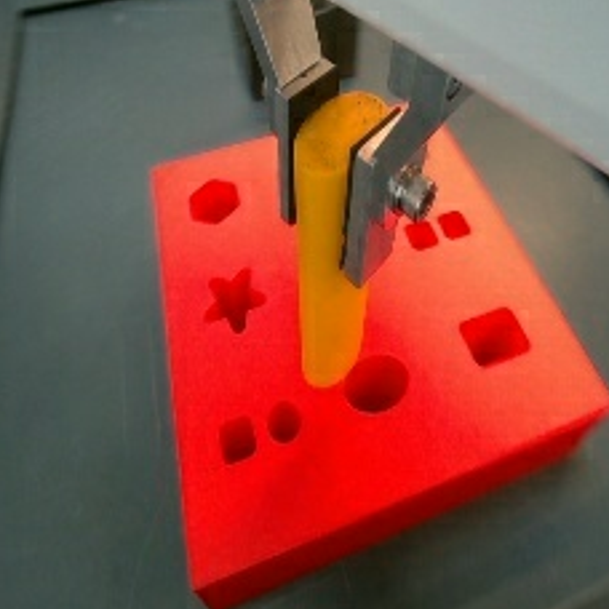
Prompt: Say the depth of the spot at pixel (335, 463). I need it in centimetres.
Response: 20.9 centimetres

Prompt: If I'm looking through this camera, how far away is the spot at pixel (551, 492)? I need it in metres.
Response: 0.249 metres

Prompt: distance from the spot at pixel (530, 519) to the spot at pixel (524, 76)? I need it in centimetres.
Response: 23.8 centimetres

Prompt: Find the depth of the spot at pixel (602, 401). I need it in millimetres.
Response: 223 millimetres

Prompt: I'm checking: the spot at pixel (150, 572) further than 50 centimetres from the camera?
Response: no

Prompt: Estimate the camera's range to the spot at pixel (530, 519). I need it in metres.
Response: 0.242 metres

